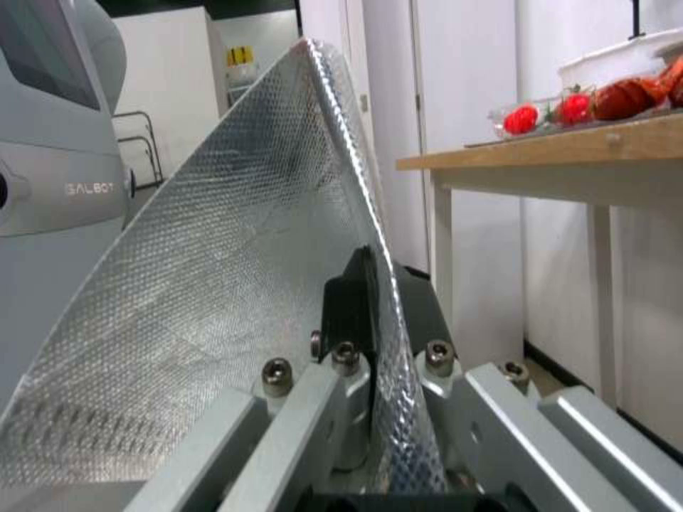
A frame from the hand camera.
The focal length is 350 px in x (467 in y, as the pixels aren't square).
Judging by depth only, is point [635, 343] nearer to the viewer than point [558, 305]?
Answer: Yes
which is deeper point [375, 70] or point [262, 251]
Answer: Point [375, 70]
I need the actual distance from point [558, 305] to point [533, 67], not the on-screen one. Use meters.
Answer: 0.65 m
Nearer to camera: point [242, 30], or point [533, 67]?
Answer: Point [533, 67]
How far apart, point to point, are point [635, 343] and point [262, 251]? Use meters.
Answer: 1.18 m
